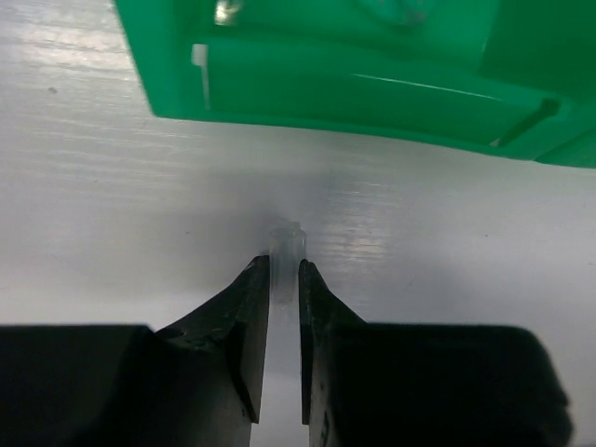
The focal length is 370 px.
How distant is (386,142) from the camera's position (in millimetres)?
140

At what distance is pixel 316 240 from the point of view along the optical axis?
5.93 inches

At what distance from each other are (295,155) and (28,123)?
0.090 m

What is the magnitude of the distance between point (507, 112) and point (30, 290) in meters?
0.176

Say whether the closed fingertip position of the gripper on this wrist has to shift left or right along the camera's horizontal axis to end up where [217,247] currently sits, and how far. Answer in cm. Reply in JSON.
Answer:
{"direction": "left", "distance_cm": 2.6}

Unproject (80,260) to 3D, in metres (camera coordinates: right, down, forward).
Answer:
(-0.083, 0.013, 0.139)

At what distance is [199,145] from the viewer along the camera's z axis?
0.130 meters

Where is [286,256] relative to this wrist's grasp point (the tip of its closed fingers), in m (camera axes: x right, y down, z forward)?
(0.001, -0.004, 0.001)

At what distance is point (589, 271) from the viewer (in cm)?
17.9

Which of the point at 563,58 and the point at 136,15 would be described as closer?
the point at 136,15

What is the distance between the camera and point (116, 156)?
0.127m

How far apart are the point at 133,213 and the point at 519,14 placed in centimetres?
14.8

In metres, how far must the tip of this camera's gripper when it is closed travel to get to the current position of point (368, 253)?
0.037

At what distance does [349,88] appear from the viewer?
0.306ft

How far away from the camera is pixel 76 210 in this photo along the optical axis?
0.132 meters

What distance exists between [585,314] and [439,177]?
0.398 ft

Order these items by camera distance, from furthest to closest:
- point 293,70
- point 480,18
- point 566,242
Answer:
point 566,242
point 480,18
point 293,70

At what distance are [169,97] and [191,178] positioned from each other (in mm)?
43

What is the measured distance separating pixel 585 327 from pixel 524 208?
3.47 inches

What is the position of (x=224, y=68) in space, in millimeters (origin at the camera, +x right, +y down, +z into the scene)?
(-17, -37, 86)

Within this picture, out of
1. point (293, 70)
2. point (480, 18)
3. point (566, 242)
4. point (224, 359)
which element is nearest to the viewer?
point (224, 359)

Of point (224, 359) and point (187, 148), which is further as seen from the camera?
point (187, 148)

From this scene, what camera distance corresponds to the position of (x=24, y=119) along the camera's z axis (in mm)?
119

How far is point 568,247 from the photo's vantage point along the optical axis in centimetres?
17.2

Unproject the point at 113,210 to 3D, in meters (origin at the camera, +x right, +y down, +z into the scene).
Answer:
(-0.068, -0.006, 0.134)

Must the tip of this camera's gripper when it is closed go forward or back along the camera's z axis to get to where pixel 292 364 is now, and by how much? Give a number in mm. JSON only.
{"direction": "forward", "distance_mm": 23}

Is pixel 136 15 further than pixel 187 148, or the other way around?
pixel 187 148
